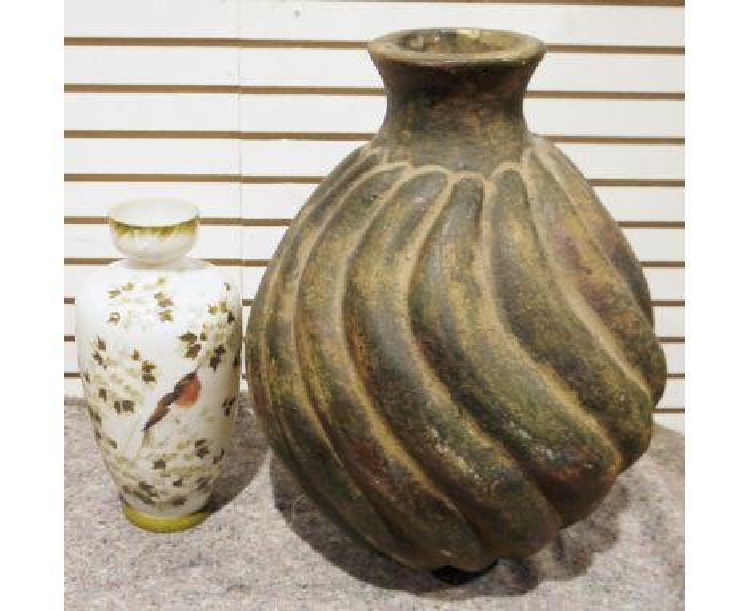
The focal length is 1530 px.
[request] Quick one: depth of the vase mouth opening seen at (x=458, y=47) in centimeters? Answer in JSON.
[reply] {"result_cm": 157}
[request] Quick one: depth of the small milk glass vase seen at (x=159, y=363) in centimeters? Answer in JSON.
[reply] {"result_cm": 160}
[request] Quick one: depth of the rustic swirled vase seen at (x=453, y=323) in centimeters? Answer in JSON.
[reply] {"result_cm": 143}
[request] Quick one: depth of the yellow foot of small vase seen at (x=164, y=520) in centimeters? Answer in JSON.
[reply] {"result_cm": 171}
